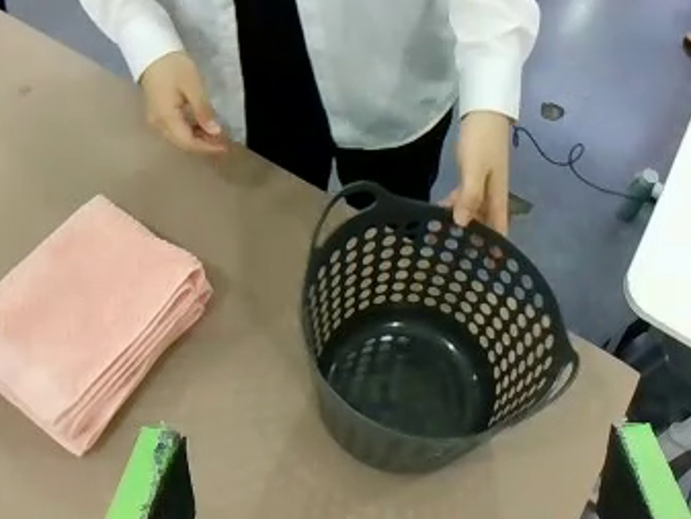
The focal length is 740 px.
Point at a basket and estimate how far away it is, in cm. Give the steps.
Pixel: (433, 327)
Edge pixels: (314, 372), (522, 253)
Size in pixels = √((522 − 314)² + (372 − 253)²) = 240 px
Physical size ≈ 25.9 cm
Depth = focal length × physical size ÷ size in pixels = 740 × 25.9 ÷ 240 = 79.9 cm
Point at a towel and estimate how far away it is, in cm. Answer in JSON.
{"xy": [64, 337], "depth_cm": 75.2}
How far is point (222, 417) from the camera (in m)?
0.79
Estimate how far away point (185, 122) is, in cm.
82.3
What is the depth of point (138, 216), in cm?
91.2
